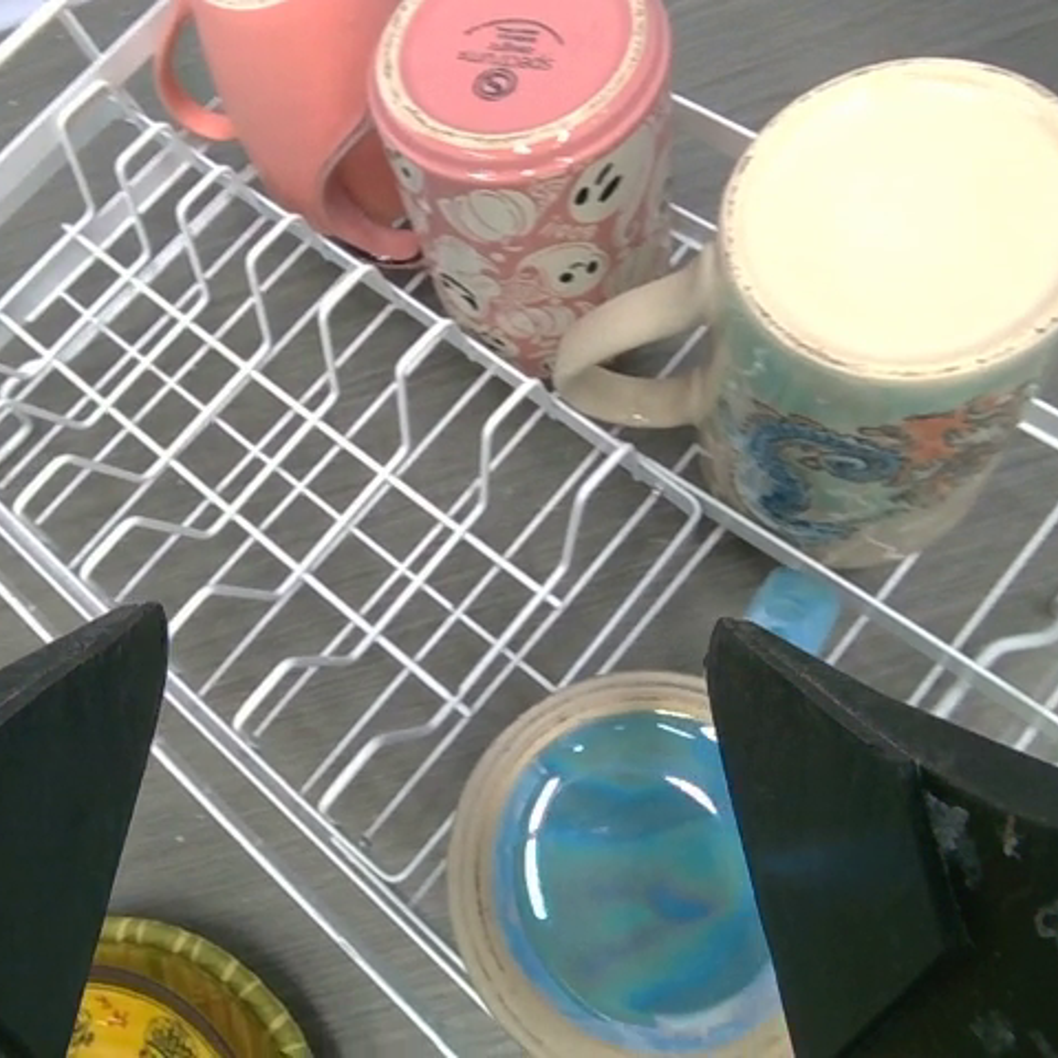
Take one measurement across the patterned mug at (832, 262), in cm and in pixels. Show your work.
Actual size ≈ 7.5 cm
Edge pixels: (725, 194), (1032, 389)
Apparent size = sqrt((1032 - 725)^2 + (389 - 194)^2) = 364 px
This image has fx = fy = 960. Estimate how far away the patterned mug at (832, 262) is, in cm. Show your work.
Depth = focal length * actual size / apparent size = 960 * 7.5 / 364 = 19.8 cm
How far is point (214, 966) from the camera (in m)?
0.341
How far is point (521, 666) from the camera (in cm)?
35.4
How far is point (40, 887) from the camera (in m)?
0.107
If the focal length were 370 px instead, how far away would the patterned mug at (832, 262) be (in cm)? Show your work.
Depth = focal length * actual size / apparent size = 370 * 7.5 / 364 = 7.6 cm
